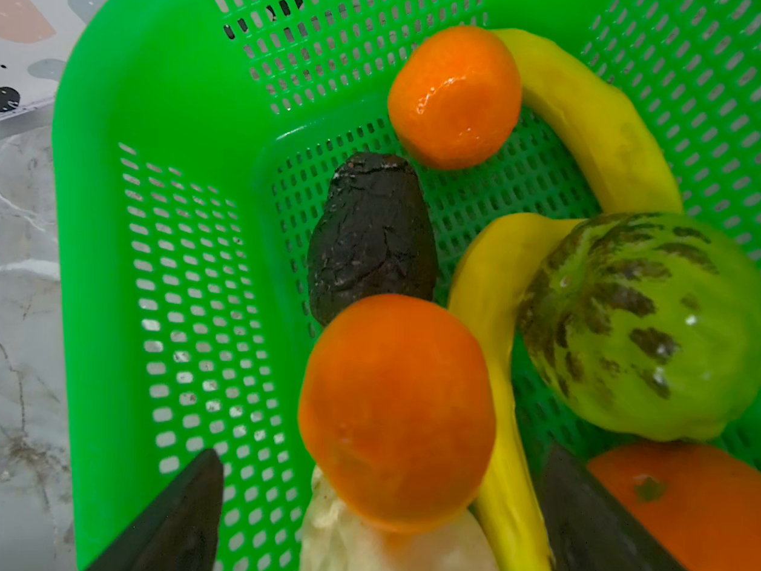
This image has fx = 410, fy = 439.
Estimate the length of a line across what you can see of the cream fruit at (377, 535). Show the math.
Real size ≈ 6.2 cm
Edge pixels: (301, 535), (485, 535)
Size in the image = 485 - 301 = 184 px
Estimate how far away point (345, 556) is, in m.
0.12
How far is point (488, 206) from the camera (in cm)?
21.3
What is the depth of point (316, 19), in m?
0.20
